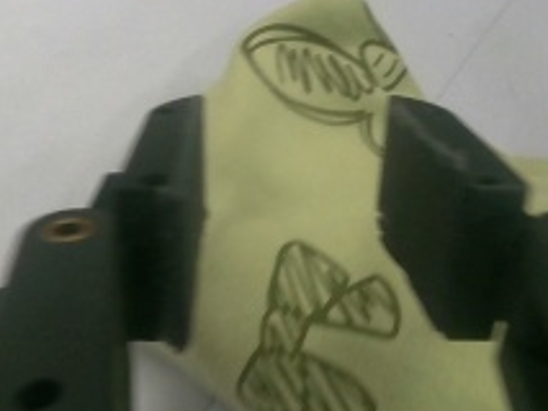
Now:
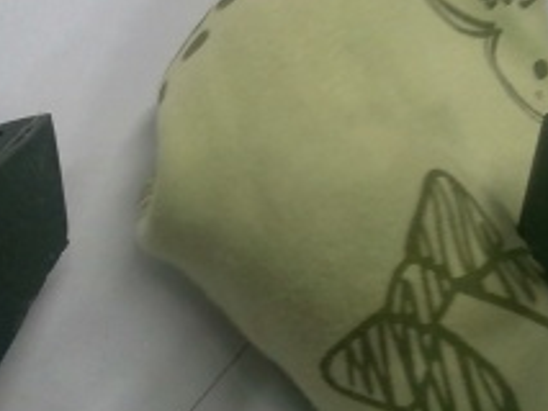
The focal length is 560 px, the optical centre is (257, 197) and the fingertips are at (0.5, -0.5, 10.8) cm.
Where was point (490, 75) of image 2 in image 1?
[364, 150]
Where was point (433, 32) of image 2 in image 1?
[302, 134]
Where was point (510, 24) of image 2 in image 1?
[378, 106]
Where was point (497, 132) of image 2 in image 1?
[363, 193]
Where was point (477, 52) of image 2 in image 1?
[352, 135]
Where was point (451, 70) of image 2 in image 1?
[321, 158]
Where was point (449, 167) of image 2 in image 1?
[306, 235]
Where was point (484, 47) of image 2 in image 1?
[359, 129]
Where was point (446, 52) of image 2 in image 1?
[317, 146]
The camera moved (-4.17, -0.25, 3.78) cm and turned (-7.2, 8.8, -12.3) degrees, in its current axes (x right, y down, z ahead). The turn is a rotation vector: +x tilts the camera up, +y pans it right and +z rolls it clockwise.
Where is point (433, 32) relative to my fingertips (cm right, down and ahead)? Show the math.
Same point in image 1: (302, 134)
Lens distortion: small
With the camera's turn undone = (302, 134) rotated by (7.2, -8.8, 12.3) degrees = (237, 64)
Shift in x = 237 − 433 = -196 px
Pixels from centre = 237 − 257 = -20 px
Depth = (focal length × move right − pixels from centre × move ahead) ÷ shift = (560 × (-4.17) − (-20) × 3.78) ÷ (-196) = (-2335.2 − (-75.6)) ÷ (-196) = -2259.6 ÷ (-196) = 11.5 cm
Right of the camera = (x − centre x) × depth ÷ focal length = (433 − 257) × 11.5 ÷ 560 = 3.6 cm
Down from the camera = (y − centre y) × depth ÷ focal length = (32 − 197) × 11.5 ÷ 560 = -3.4 cm
From the fingertips = (right, down, depth) − fingertips = (3.6, -3.4, 11.5) − (0.5, -0.5, 10.8) = (3.1, -2.9, 0.7) cm
Between the fingers? no
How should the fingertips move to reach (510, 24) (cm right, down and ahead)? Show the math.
Same point in image 1: (378, 106)
Lens distortion: small
With the camera's turn undone = (378, 106) rotated by (7.2, -8.8, 12.3) degrees = (317, 55)
Shift in x = 317 − 510 = -193 px
Pixels from centre = 317 − 257 = 60 px
Depth = (focal length × move right − pixels from centre × move ahead) ÷ shift = (560 × (-4.17) − 60 × 3.78) ÷ (-193) = (-2335.2 − 226.8) ÷ (-193) = -2562 ÷ (-193) = 13.3 cm
Right of the camera = (x − centre x) × depth ÷ focal length = (510 − 257) × 13.3 ÷ 560 = 6.0 cm
Down from the camera = (y − centre y) × depth ÷ focal length = (24 − 197) × 13.3 ÷ 560 = -4.1 cm
From the fingertips = (right, down, depth) − fingertips = (6.0, -4.1, 13.3) − (0.5, -0.5, 10.8) = (5.5, -3.6, 2.5) cm
Between the fingers? no
